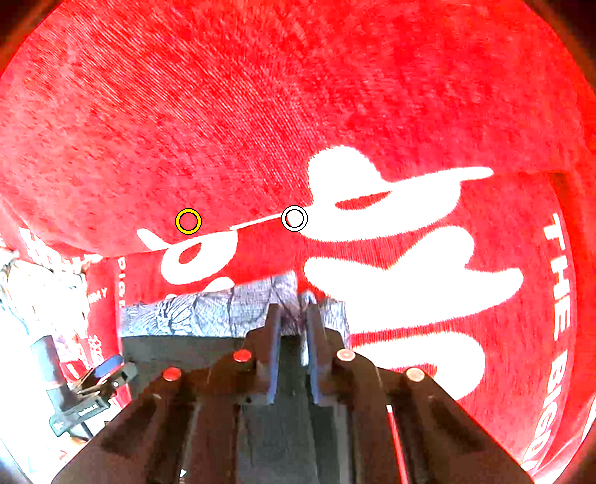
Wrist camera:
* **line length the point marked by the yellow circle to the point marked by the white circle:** 3.6in
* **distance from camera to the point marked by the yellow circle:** 7.0in
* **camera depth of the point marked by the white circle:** 7.4in
